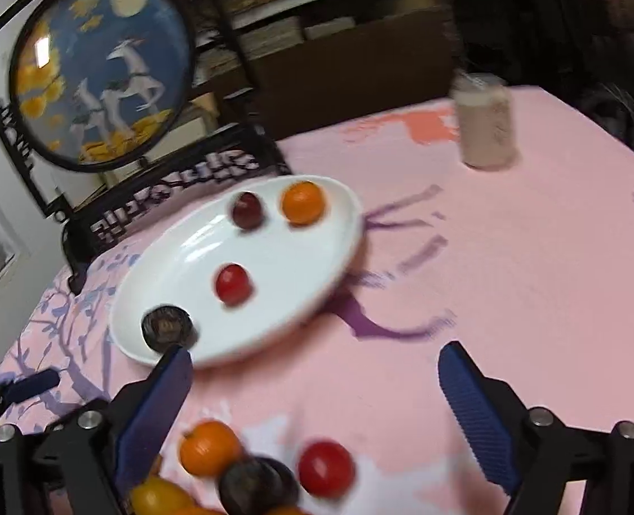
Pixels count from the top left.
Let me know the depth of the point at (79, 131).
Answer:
approximately 39.5 centimetres
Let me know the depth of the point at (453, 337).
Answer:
approximately 19.7 centimetres
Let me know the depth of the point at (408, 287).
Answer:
approximately 24.2 centimetres
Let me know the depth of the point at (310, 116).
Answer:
approximately 112.1 centimetres
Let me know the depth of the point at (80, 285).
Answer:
approximately 45.7 centimetres
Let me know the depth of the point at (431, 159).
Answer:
approximately 37.7 centimetres
